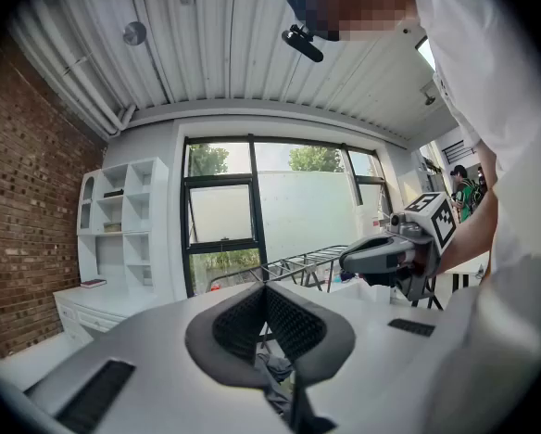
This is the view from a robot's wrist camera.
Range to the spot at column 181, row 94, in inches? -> Estimated at 48.5in.
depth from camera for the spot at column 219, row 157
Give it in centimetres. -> 179.3cm, roughly.
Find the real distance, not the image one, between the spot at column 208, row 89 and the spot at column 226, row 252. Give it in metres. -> Looks like 2.057m.
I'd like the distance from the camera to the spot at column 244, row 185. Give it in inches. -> Close to 71.5in.
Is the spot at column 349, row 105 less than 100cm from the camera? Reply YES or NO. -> NO
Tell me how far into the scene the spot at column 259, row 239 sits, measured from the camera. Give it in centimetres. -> The camera is 162.3cm from the spot at column 259, row 239.
